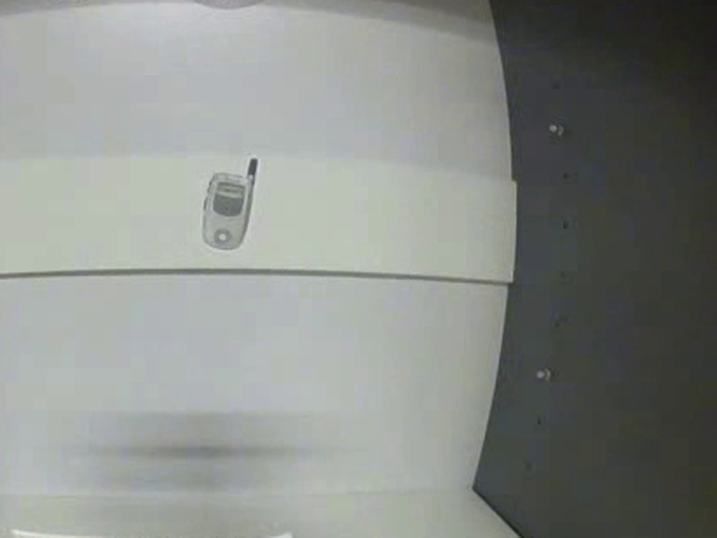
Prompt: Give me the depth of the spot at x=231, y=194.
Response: about 0.32 metres

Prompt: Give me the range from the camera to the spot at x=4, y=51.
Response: about 0.28 metres

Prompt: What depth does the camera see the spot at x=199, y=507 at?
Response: about 0.31 metres

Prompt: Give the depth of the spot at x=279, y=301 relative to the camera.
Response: about 0.33 metres

